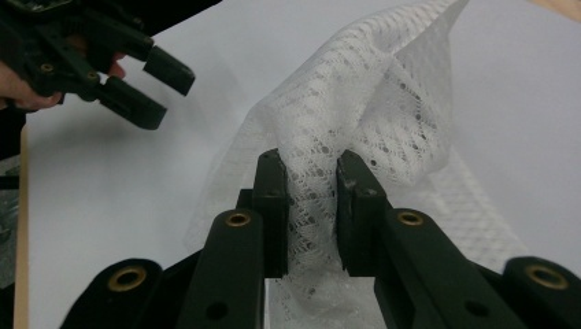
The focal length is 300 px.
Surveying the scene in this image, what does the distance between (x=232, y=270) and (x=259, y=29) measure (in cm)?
35.8

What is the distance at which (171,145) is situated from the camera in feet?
0.939

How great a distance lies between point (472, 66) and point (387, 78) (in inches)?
7.23

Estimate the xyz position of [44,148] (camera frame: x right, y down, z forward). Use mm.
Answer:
(-272, -17, 327)

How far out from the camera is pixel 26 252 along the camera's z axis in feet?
0.841

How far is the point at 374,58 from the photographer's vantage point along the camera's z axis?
120 mm

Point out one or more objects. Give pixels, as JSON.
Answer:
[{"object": "mesh cloth", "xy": [356, 124]}]

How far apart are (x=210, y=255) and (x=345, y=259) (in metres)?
0.040

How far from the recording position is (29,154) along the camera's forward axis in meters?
0.328

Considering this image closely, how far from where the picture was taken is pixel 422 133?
149 millimetres

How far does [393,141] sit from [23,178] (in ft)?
1.205

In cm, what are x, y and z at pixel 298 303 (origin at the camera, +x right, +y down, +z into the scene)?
(0.3, 5.0, 10.6)

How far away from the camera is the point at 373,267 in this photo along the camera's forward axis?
8.1 cm

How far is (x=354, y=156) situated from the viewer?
99mm

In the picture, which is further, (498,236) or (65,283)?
(65,283)

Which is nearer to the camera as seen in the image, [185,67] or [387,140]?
[387,140]

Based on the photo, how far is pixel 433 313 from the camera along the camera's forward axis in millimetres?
49

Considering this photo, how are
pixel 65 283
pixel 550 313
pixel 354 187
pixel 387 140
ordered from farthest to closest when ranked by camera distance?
pixel 65 283
pixel 387 140
pixel 354 187
pixel 550 313
